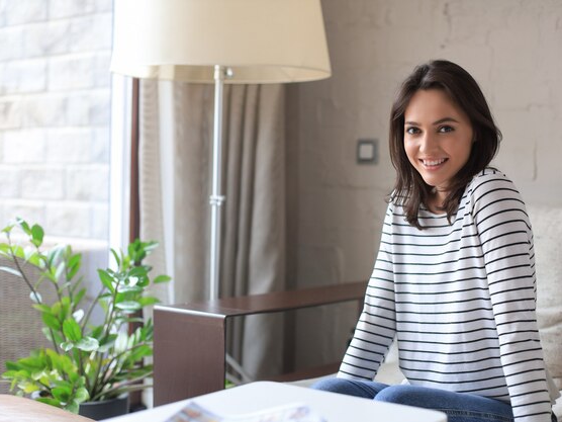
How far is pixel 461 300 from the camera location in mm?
1613

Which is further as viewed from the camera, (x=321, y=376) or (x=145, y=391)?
(x=145, y=391)

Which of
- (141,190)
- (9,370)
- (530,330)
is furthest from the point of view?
(141,190)

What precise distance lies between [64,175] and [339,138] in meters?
0.95

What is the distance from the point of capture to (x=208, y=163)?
2893 millimetres

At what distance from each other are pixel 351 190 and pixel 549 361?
113 cm

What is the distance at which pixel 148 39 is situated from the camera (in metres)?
2.27

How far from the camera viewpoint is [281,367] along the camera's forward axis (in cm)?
305

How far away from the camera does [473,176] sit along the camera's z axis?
168 cm

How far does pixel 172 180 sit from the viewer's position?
279 cm

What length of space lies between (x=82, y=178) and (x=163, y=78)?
0.45m

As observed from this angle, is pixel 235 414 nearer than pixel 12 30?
Yes

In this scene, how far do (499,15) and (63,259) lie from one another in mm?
1463

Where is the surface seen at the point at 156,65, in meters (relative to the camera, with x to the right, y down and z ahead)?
(-0.34, -0.39, 2.39)

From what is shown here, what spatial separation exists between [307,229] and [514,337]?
176 cm

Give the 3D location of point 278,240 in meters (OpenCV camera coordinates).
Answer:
(-0.01, 0.10, 2.97)

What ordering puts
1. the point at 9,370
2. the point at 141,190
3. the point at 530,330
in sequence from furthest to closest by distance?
the point at 141,190 → the point at 9,370 → the point at 530,330

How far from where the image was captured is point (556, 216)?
7.23 ft

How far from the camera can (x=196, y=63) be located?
2242 mm

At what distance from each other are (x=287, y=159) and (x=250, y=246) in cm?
36

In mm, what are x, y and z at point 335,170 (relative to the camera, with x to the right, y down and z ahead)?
(189, -142, 3115)

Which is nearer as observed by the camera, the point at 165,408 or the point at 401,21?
the point at 165,408

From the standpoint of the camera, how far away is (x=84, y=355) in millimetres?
2409
